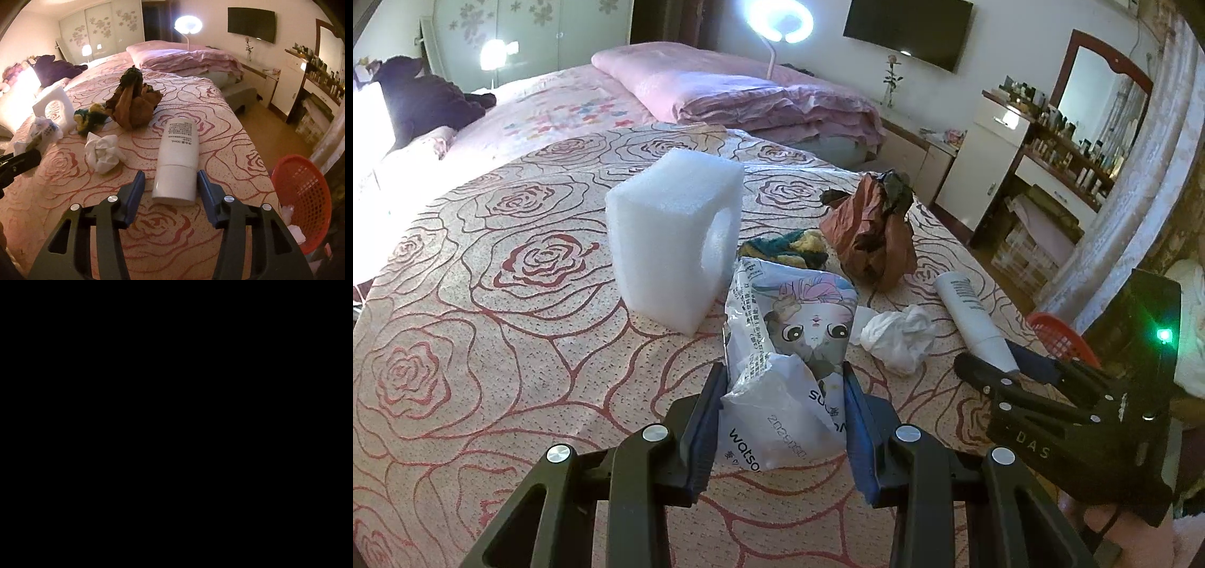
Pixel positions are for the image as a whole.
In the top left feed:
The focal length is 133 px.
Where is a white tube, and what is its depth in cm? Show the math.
Pixel: (177, 159)
Edge pixels: (157, 159), (198, 162)
Size in pixels = √((198 - 157)² + (162 - 159)²) = 41 px
True size ≈ 3.8 cm
Distance from the camera = focal length × true size / size in pixels = 133 × 3.8 / 41 = 12.3 cm
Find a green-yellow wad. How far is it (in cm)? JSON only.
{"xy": [90, 116], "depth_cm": 16.4}
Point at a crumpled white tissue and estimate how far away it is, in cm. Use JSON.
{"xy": [103, 150], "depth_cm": 12.1}
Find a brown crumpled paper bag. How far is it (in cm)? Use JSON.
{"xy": [131, 103], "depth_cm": 15.3}
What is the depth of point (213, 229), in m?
0.090
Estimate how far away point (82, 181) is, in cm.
12.0
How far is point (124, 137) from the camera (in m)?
0.166
